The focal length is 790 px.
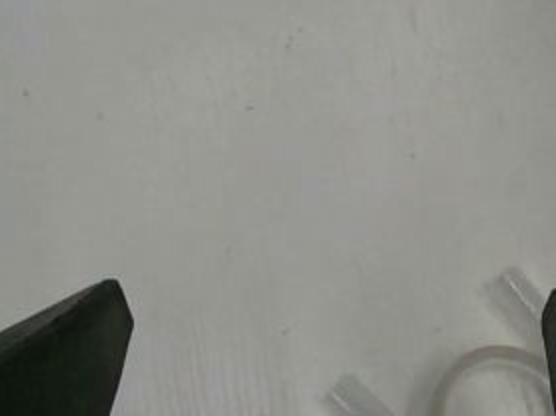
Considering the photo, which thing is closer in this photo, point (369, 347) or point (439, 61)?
point (369, 347)

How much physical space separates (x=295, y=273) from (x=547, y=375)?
10.3 centimetres

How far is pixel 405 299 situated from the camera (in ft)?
0.977

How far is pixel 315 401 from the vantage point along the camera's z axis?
0.295 metres

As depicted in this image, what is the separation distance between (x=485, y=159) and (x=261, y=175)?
0.299ft

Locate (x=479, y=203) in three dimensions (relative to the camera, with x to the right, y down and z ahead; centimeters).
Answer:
(7.9, -0.2, 30.2)

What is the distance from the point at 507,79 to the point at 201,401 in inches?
6.96

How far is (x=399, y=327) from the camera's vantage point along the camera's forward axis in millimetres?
295

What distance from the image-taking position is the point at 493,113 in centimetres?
31.1

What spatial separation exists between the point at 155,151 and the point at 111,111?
0.029 m

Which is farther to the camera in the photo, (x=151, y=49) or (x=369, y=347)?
(x=151, y=49)

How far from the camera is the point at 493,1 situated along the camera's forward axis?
1.064 feet

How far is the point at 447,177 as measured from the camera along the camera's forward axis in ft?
1.010

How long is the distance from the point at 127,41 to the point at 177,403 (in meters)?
0.159

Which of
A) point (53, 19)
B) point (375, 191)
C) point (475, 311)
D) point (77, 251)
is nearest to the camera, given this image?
point (475, 311)

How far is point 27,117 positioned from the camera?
14.02 inches

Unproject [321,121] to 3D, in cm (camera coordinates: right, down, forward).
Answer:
(1.8, -3.6, 32.6)

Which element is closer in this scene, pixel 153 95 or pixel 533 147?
pixel 533 147

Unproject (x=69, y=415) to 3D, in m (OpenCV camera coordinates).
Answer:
(-0.033, 0.033, 0.127)

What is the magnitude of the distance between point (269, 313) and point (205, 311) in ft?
0.085

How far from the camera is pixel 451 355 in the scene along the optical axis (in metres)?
0.288

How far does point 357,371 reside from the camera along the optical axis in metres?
0.294

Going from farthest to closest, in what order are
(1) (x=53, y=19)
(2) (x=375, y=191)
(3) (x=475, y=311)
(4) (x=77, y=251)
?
(1) (x=53, y=19) > (4) (x=77, y=251) > (2) (x=375, y=191) > (3) (x=475, y=311)
